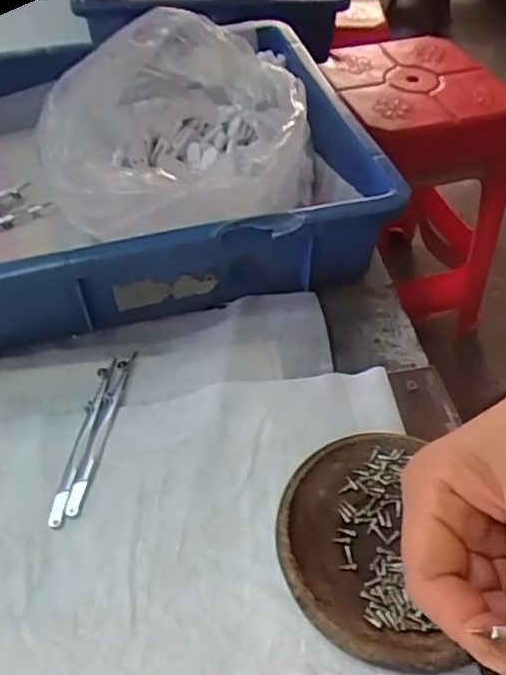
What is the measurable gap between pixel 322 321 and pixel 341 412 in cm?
6.8

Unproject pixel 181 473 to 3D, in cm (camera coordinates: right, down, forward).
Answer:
(-3.9, 7.4, 32.2)

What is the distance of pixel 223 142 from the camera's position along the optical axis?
514 millimetres

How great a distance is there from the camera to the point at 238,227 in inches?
13.95

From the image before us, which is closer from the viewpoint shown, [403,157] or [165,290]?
[165,290]

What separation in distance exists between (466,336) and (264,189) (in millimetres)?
957

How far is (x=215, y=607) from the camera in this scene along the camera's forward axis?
0.920 feet

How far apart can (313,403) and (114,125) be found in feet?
0.926

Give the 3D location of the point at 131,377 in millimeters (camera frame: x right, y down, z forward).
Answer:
(-76, 25, 372)

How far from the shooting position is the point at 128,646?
26.6 centimetres

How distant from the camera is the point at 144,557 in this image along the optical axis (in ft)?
0.975

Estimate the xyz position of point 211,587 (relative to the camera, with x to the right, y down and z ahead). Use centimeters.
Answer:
(-2.0, 12.1, 28.7)

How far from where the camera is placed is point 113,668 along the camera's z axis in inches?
10.12

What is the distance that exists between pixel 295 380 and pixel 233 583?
0.123 m

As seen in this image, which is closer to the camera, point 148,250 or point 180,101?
point 148,250

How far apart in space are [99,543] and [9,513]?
5.3cm

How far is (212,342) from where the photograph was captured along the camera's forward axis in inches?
15.08

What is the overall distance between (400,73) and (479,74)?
0.449 ft

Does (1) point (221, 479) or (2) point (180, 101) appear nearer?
(1) point (221, 479)

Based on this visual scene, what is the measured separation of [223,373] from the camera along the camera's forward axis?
361 millimetres

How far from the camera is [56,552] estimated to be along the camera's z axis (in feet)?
0.987

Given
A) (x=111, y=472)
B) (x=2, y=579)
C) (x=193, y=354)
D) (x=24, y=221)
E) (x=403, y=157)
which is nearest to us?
(x=2, y=579)

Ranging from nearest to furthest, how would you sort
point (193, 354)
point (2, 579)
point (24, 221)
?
point (2, 579) → point (193, 354) → point (24, 221)
